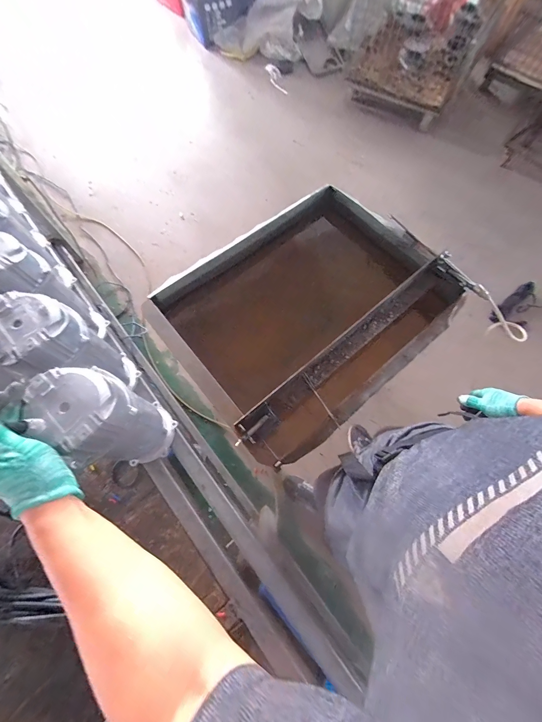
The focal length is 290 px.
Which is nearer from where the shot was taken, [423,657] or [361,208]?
[423,657]

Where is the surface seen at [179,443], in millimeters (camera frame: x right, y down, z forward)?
(-210, 188, 656)

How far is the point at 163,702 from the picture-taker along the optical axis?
0.240 meters

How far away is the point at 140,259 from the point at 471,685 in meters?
2.127

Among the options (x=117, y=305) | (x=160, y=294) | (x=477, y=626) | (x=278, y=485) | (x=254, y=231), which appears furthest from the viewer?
(x=117, y=305)

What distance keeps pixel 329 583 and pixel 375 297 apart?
44.40 inches

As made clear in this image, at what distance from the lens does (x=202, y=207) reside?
208.1 centimetres

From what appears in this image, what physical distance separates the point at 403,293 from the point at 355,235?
12.14 inches

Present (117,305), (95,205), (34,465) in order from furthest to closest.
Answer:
1. (95,205)
2. (117,305)
3. (34,465)

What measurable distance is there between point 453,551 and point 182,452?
555mm

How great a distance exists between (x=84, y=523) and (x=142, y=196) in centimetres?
234.3

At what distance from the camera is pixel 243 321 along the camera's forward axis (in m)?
0.983

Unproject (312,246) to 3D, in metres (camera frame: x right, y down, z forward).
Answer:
(0.150, -0.412, 1.027)

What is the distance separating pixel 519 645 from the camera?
0.157 metres

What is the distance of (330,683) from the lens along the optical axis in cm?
51.3

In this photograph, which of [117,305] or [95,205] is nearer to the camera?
[117,305]

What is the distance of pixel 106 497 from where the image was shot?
61.6 centimetres

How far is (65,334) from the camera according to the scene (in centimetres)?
45.5

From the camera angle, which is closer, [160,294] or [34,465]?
[34,465]

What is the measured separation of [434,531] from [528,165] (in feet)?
8.638

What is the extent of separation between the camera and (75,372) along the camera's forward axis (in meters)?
0.408

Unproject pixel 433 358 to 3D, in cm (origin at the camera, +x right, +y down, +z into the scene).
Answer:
(108.2, -1.8, 190.8)

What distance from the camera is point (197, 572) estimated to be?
1.896ft
